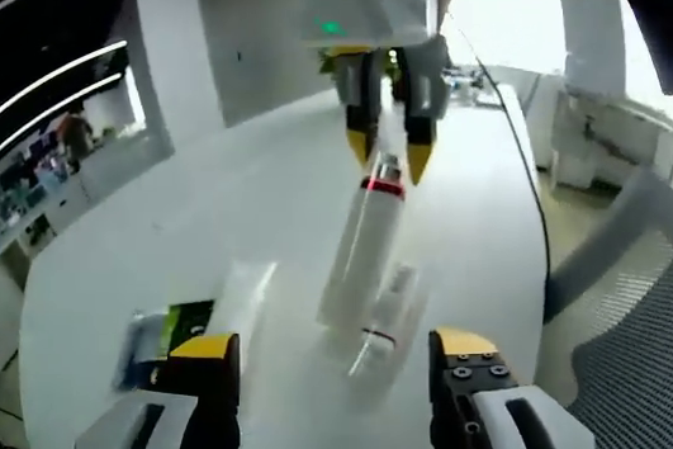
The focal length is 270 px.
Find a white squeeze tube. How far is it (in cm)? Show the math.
Location: (365, 246)
Edge pixels: (342, 235), (390, 250)
Apparent size = √((390 - 342)² + (250 - 235)²) = 50 px
True size ≈ 3.9 cm
Distance = focal length × true size / apparent size = 270 × 3.9 / 50 = 21.1 cm
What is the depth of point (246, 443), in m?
0.145
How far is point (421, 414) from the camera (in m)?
0.147
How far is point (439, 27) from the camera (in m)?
0.127
